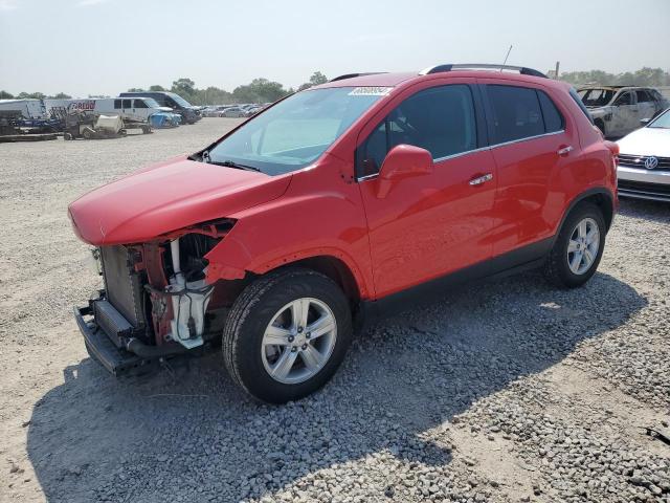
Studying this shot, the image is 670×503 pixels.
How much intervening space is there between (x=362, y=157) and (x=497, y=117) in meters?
1.38

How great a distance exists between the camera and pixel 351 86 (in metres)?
3.84

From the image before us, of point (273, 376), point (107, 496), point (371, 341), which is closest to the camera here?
point (107, 496)

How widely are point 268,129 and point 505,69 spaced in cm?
209

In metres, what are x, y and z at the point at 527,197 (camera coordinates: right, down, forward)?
(1.52, -0.43, 4.08)

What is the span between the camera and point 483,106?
3904 mm

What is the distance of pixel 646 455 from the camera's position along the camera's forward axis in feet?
8.94

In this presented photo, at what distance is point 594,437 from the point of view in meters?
2.87

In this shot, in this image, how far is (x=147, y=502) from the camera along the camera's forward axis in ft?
8.23

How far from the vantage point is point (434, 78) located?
3684mm

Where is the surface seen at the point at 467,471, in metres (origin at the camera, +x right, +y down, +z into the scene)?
(0.68, 1.13, 2.65)

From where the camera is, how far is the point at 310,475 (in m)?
2.63

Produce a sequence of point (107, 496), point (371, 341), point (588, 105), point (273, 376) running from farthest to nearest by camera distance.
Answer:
point (588, 105) > point (371, 341) > point (273, 376) > point (107, 496)

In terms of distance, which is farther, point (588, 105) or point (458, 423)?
point (588, 105)

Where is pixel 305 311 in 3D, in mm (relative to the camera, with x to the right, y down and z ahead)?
(-180, 363, 3100)

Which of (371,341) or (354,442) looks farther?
(371,341)

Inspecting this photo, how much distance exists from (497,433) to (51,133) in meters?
29.6

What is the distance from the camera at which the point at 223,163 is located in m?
3.65

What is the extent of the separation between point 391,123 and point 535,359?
1.96 m

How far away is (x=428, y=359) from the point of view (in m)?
3.70

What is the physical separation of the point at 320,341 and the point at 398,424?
0.70 metres

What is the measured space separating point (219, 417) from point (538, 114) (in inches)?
135

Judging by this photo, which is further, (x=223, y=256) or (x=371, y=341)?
(x=371, y=341)
